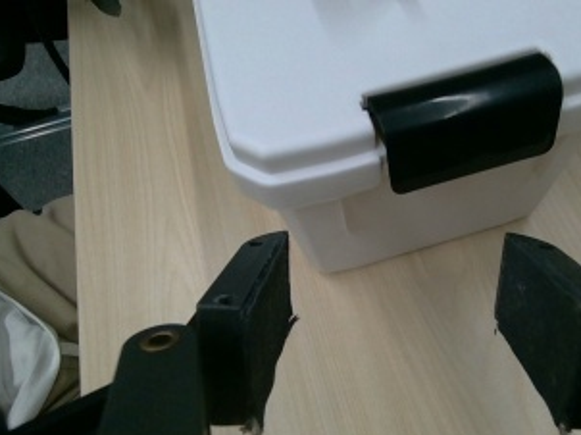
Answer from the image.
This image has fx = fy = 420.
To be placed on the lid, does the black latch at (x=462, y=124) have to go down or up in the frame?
up

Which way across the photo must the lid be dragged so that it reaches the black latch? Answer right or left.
right

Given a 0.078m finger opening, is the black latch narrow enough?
yes

